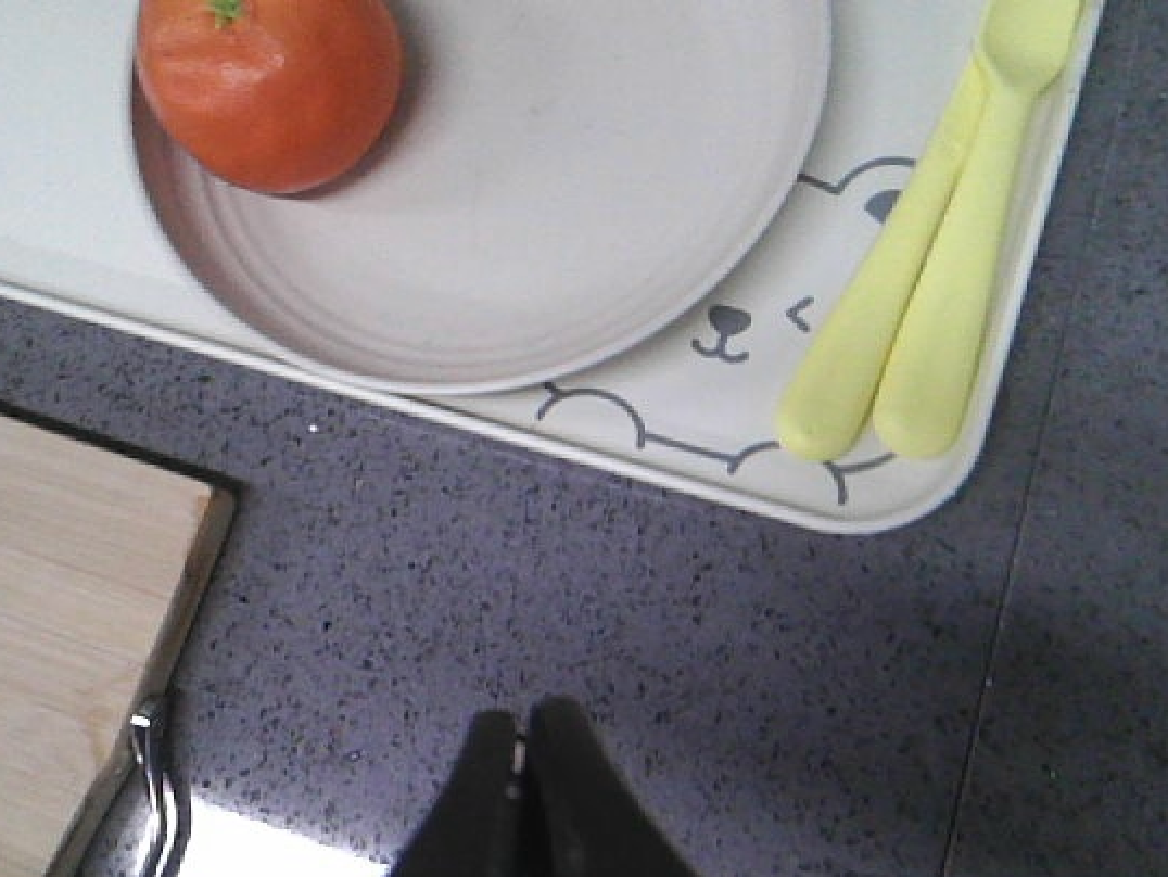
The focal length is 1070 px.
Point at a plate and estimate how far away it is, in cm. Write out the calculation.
Position in the image: (582, 161)
Endpoints: (150, 197), (784, 197)
Size in the image = 784 - 150 = 634 px
True size ≈ 17.6 cm
Depth = focal length · true size / size in the image = 1070 · 17.6 / 634 = 29.7 cm
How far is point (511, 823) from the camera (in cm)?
8.9
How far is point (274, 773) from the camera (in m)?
0.297
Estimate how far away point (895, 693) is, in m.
0.278
